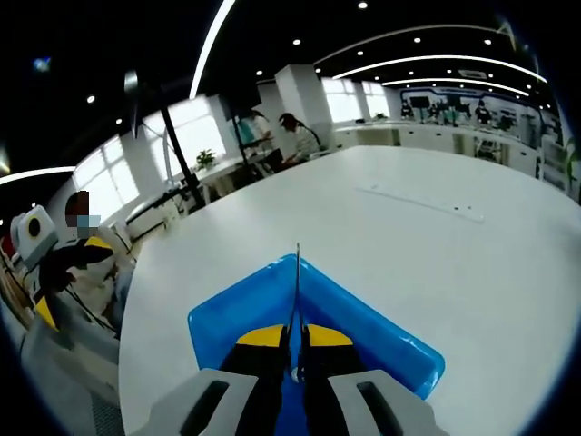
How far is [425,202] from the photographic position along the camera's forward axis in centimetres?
30.3

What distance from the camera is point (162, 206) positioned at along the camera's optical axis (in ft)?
1.717

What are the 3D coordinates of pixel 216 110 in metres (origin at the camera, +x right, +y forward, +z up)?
(-1.730, 3.433, 2.771)

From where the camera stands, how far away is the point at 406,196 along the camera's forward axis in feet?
1.112

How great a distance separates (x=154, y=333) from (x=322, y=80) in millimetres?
5778

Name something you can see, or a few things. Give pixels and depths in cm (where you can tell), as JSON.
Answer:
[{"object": "tweezers", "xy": [296, 282]}, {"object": "container", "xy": [363, 336], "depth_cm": 12.1}]

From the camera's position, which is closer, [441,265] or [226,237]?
[441,265]

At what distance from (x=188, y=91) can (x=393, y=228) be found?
4672 millimetres

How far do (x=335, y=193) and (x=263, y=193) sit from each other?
0.800 feet

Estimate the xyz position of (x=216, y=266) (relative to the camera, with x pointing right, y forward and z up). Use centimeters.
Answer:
(-12.8, 30.0, -5.7)

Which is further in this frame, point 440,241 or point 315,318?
point 440,241

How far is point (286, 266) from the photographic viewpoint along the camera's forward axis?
18.5 centimetres

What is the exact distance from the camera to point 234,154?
401.2 centimetres

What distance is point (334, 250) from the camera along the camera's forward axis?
10.32 inches

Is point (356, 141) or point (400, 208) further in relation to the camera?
point (356, 141)

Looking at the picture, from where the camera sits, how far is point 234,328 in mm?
171

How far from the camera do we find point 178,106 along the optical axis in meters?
2.941

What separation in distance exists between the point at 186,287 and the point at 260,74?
4.713 meters
